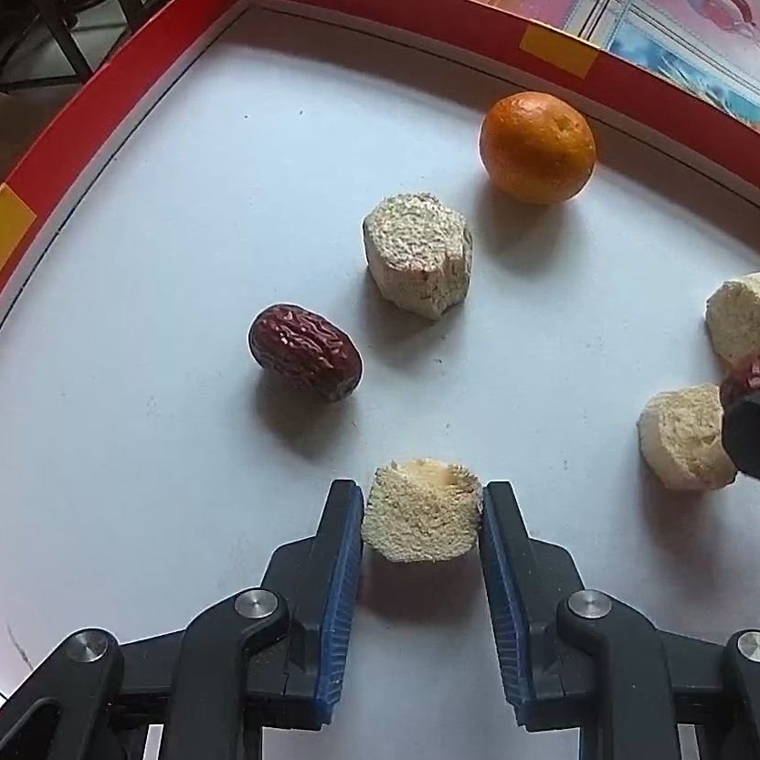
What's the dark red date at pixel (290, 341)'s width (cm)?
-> 1.7cm
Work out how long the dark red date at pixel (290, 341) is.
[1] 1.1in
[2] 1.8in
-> 1
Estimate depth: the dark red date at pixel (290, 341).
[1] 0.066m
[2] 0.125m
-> 2
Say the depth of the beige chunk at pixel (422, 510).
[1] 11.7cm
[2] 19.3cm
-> 1
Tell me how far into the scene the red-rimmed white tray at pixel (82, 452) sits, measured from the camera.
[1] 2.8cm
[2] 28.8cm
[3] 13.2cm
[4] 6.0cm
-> 3
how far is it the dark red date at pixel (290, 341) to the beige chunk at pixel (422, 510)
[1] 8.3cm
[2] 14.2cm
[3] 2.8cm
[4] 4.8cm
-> 4
